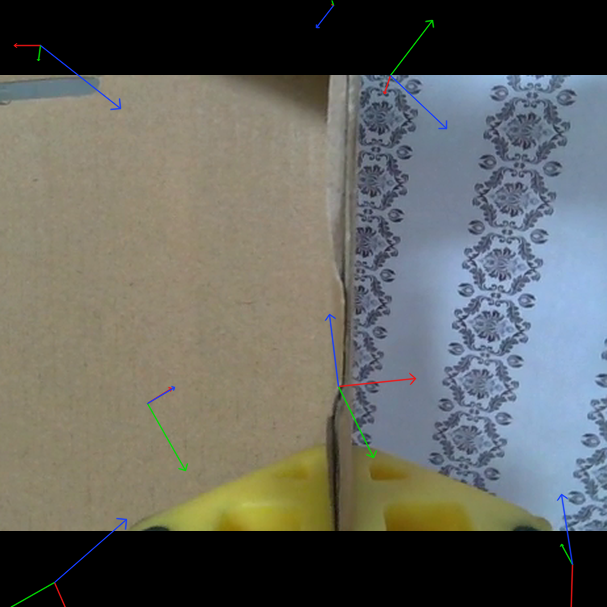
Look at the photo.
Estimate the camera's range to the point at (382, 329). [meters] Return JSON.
{"value_m": 0.522}
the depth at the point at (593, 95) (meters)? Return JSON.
{"value_m": 0.409}
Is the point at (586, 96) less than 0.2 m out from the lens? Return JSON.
{"value": false}
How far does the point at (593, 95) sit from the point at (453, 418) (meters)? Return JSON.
{"value_m": 0.321}
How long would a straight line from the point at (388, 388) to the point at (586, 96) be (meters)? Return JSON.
{"value_m": 0.325}
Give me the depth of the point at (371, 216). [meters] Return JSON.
{"value_m": 0.502}
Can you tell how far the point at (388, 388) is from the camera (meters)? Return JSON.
{"value_m": 0.533}
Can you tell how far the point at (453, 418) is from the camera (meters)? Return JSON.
{"value_m": 0.513}
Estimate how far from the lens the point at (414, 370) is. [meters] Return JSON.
{"value_m": 0.518}
